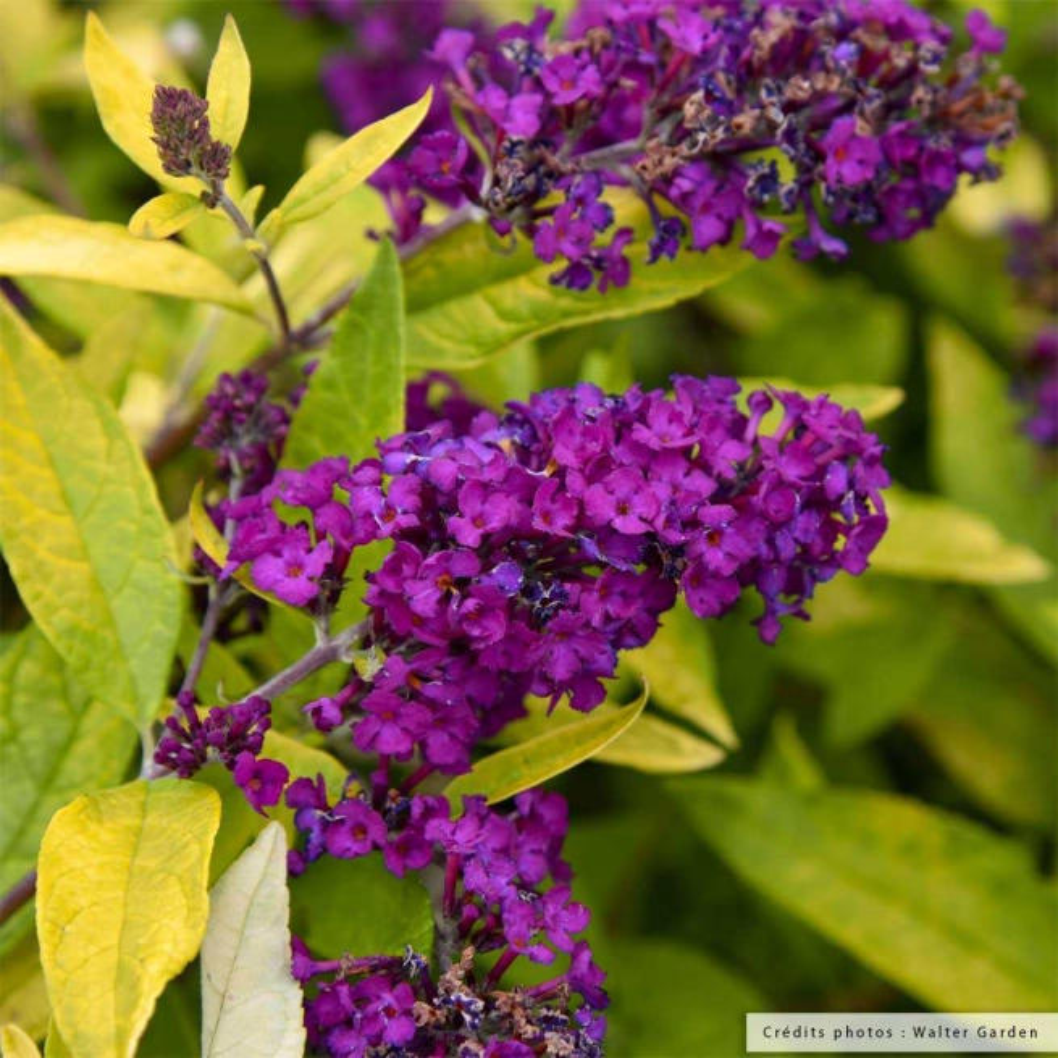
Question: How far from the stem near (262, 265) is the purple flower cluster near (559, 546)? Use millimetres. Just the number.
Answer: 72

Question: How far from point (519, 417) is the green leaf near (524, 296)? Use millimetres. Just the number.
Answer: 44

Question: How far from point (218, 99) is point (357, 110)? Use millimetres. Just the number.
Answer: 184

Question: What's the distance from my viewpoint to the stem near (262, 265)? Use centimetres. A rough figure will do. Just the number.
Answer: 32

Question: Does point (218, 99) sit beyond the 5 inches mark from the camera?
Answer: yes

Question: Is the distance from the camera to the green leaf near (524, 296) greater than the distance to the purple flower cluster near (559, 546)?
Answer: yes

